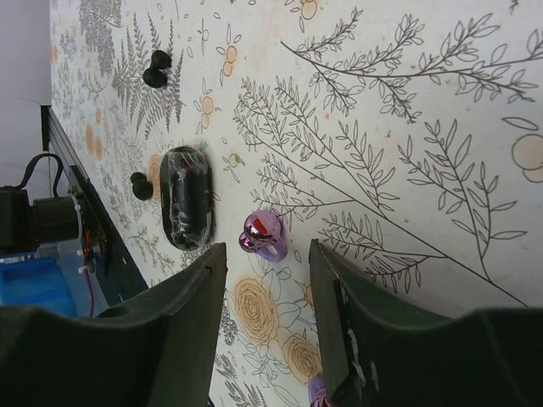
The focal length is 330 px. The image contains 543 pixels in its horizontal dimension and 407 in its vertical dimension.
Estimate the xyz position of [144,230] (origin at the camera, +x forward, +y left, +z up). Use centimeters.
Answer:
(31.5, 12.0, -2.2)

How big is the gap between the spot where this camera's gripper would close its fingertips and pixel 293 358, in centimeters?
6.6

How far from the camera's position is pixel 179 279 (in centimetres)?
9.9

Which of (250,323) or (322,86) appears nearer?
(322,86)

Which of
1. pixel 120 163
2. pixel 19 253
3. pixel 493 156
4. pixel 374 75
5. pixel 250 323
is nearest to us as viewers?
pixel 493 156

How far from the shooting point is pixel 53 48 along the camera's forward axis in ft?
1.771

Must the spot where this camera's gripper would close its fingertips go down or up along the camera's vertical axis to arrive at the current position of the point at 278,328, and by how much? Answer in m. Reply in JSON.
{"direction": "down", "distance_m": 0.047}

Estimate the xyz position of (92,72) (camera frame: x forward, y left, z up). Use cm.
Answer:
(38.9, 21.1, 15.9)

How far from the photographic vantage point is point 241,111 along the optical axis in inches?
7.25

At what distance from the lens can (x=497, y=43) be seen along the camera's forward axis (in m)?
0.093

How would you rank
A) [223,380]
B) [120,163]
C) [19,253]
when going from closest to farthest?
[223,380]
[120,163]
[19,253]

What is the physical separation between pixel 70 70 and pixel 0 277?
50.9 centimetres

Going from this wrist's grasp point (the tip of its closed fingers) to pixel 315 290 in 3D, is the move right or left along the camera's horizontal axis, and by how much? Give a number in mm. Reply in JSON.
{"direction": "right", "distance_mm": 19}

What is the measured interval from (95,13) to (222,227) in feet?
1.019

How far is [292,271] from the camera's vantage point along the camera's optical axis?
168 mm

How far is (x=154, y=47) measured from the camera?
0.257 m

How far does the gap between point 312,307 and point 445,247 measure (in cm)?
7.2

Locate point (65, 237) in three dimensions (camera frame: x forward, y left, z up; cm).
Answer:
(45.6, 28.4, -4.2)

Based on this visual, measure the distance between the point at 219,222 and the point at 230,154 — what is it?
1.78 inches

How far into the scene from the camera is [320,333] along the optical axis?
0.399 ft

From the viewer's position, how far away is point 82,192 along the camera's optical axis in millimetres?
474

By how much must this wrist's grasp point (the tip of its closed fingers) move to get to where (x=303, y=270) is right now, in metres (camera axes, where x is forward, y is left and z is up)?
(0.012, -0.017, -0.011)

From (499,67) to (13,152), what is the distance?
2.678 ft

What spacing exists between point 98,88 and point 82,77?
7.1cm

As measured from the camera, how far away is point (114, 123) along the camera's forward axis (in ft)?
1.136

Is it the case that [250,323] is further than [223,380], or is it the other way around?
[223,380]

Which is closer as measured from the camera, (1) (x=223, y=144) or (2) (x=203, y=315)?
(2) (x=203, y=315)
